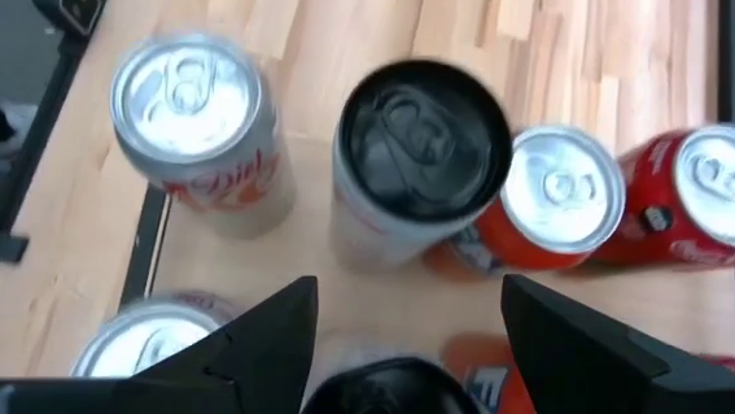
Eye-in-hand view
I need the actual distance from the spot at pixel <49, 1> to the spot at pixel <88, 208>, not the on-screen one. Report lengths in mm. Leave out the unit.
192
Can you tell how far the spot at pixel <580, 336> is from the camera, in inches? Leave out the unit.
2.8
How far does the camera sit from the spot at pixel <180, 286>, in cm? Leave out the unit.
25.8
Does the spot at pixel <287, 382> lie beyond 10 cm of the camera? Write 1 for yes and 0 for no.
0
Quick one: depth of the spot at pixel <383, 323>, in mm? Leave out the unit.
265
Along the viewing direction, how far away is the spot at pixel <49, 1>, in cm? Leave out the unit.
39.4
